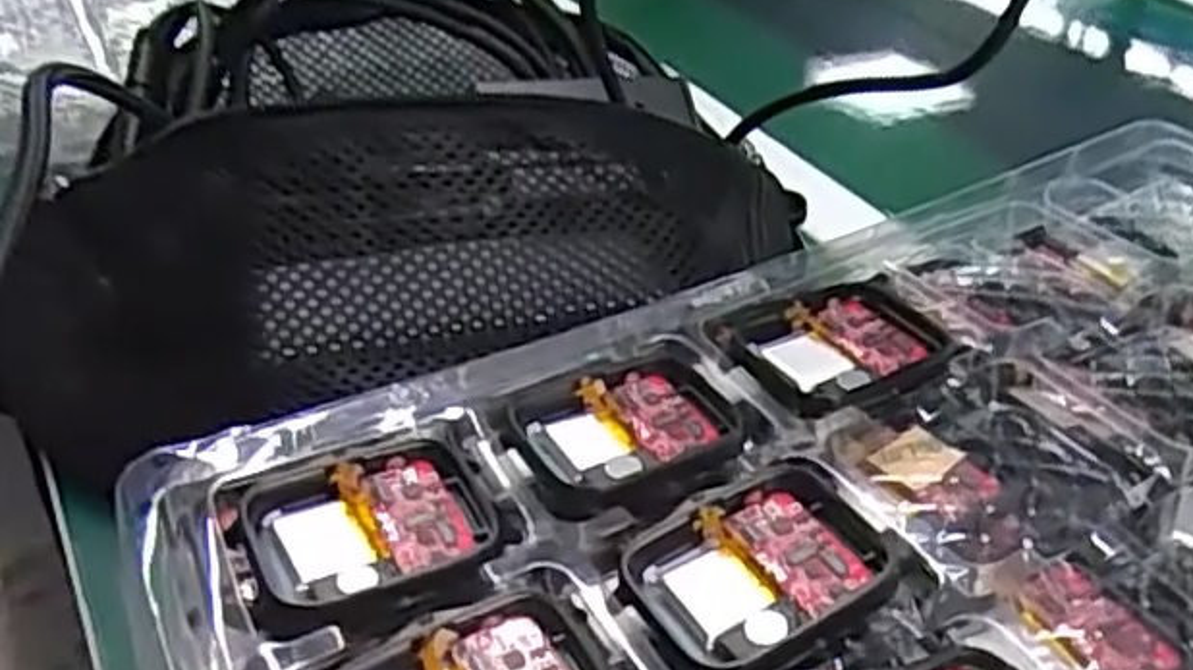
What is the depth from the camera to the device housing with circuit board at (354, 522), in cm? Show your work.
Edge pixels: (251, 570), (489, 498)
True span parallel to the image plane ≈ 4.7 cm
Apparent span = √((489 − 251)² + (570 − 498)²) = 249 px
Focal length ≈ 1170 px
Distance from the camera = focal length × true span ÷ apparent span = 1170 × 4.7 ÷ 249 = 22.1 cm
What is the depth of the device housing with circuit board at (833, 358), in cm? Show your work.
Edge pixels: (709, 325), (959, 351)
True span parallel to the image plane ≈ 5.8 cm
Apparent span = √((959 − 709)² + (351 − 325)²) = 251 px
Distance from the camera = focal length × true span ÷ apparent span = 1170 × 5.8 ÷ 251 = 27.0 cm
